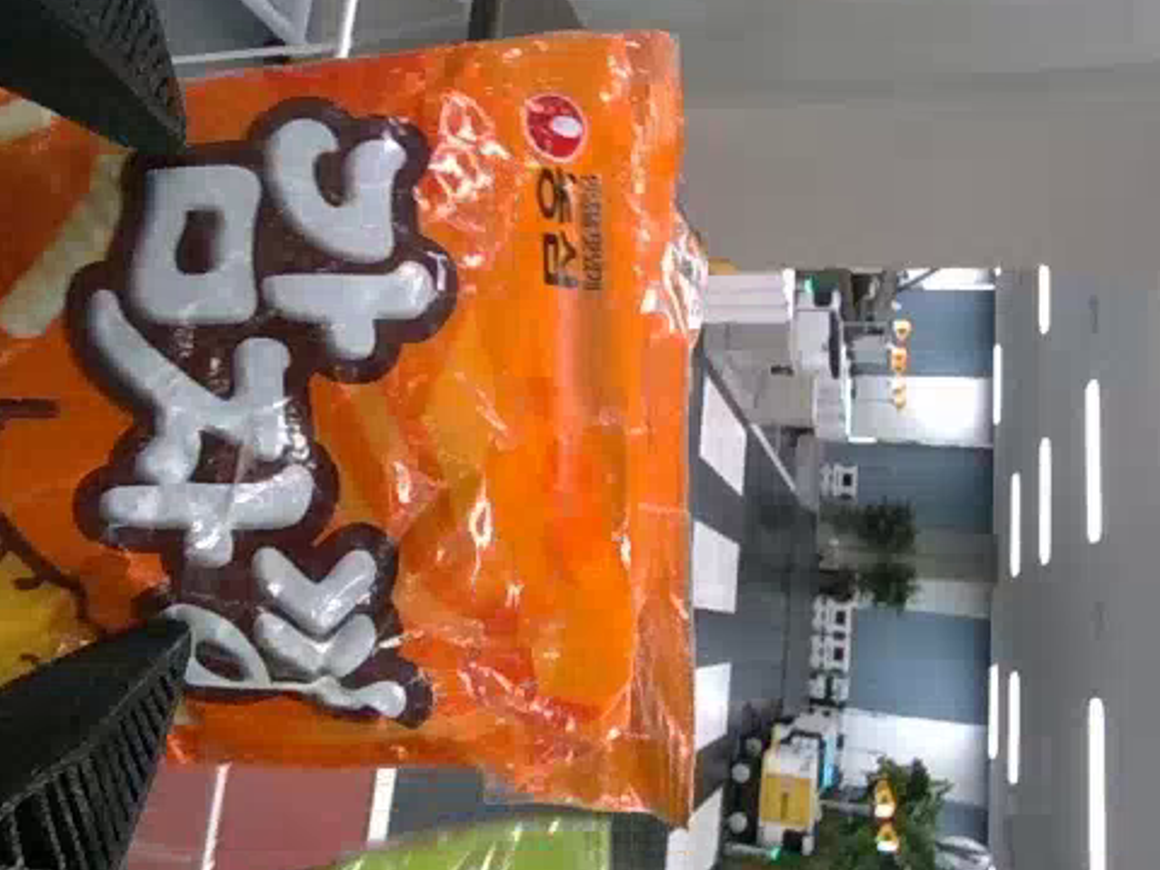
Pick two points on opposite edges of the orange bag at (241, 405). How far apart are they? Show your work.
True size ≈ 13.9 cm
Opposite edges: (241, 73), (241, 762)
Size in pixels = 762 - 73 = 689 px
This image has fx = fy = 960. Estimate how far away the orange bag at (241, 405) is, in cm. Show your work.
Distance = focal length · true size / size in pixels = 960 · 13.9 / 689 = 19.4 cm
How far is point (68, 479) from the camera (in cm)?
17.5
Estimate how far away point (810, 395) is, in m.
7.149
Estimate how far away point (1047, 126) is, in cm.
153.6
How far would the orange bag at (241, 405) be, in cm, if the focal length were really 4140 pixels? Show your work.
Distance = focal length · true size / size in pixels = 4140 · 13.9 / 689 = 83.5 cm
